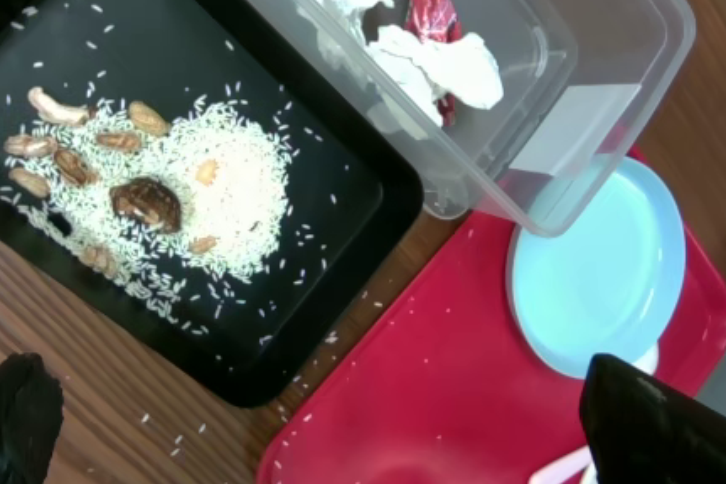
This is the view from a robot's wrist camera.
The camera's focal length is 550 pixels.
Prompt: How far is the black tray at pixel (191,41) beyond where the jaws currently end, along the gripper axis?
Response: ~274 millimetres.

Prompt: Is the black tray at pixel (191,41) left or right of the robot hand?
Response: Left.

Prompt: How far away from the fingertips is the plate at pixel (595,282)?
Response: ~440 millimetres.

